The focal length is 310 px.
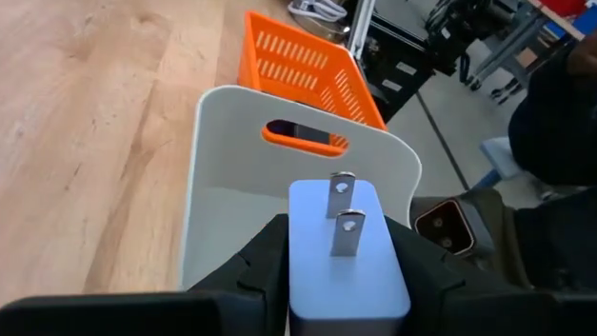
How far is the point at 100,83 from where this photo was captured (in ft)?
0.73

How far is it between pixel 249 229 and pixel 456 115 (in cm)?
315.2

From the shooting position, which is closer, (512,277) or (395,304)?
(395,304)

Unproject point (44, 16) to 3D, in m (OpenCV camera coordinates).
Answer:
(-0.194, -0.115, 0.235)

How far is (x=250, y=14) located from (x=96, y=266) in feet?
0.74

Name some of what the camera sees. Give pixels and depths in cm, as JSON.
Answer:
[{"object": "white-blue plug adapter", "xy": [321, 272], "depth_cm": 7.7}]

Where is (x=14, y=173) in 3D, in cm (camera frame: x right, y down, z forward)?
(-14.9, 0.3, 16.1)

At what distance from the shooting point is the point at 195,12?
33.5 cm

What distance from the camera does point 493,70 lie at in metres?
3.54

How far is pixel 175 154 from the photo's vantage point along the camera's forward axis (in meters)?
0.21

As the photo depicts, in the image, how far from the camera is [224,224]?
0.20 meters

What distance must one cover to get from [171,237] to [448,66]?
2.105 ft

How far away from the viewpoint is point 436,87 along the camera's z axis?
3150 mm

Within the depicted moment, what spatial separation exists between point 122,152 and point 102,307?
0.19 metres

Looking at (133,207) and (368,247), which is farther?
(133,207)

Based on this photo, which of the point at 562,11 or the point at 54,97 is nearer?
the point at 54,97

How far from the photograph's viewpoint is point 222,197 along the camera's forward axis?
0.21 m

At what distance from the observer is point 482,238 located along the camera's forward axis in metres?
0.23
